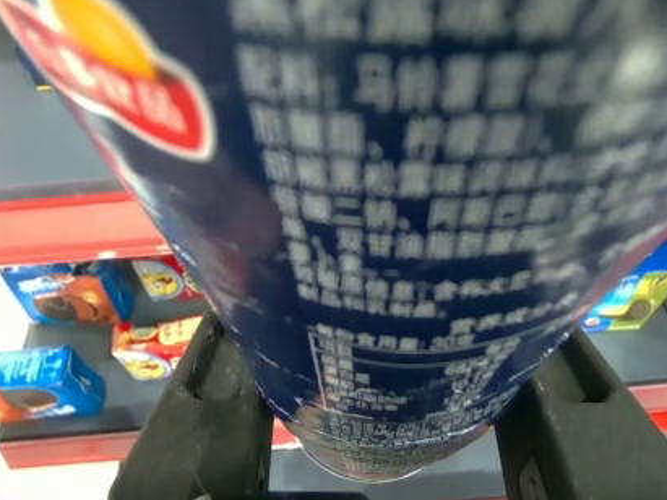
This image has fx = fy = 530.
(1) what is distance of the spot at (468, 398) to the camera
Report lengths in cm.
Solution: The spot at (468, 398) sits about 6.6 cm away.
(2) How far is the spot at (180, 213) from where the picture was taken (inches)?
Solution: I'd estimate 1.8 in.
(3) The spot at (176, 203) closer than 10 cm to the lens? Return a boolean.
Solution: True
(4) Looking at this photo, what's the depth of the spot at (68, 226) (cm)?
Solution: That's 30.9 cm.
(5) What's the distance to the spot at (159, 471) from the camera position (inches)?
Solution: 2.7 in from the camera.
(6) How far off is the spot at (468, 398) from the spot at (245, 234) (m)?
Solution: My estimate is 0.038 m.
